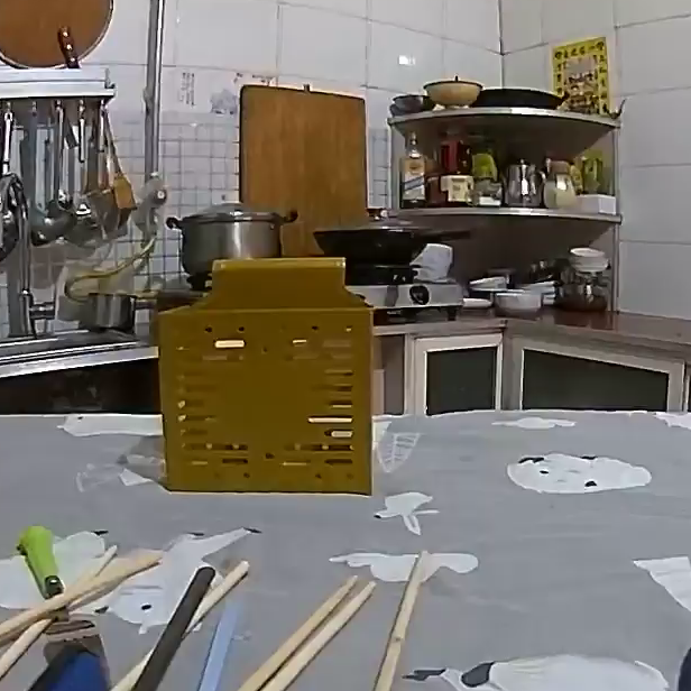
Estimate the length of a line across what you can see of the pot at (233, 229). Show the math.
Actual size: about 29.1 cm
Opposite edges: (180, 253), (297, 213)
Size in pixels = sqrt((297 - 180)^2 + (253 - 213)^2) = 124 px
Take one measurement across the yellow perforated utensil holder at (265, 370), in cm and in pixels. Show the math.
Actual size: about 14.9 cm
Opposite edges: (159, 375), (370, 375)
Size in pixels = 370 - 159 = 211 px
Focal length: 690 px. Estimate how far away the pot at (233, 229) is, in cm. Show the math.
Distance from the camera = focal length * actual size / size in pixels = 690 * 29.1 / 124 = 161.9 cm
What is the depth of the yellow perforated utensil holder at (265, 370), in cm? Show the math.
Distance from the camera = focal length * actual size / size in pixels = 690 * 14.9 / 211 = 48.7 cm
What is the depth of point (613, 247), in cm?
212.5
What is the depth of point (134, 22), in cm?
156.3
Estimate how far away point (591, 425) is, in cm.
64.7
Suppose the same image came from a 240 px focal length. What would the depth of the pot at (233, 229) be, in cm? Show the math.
Distance from the camera = focal length * actual size / size in pixels = 240 * 29.1 / 124 = 56.3 cm
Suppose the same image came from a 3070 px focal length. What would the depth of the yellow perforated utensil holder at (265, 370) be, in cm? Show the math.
Distance from the camera = focal length * actual size / size in pixels = 3070 * 14.9 / 211 = 216.8 cm
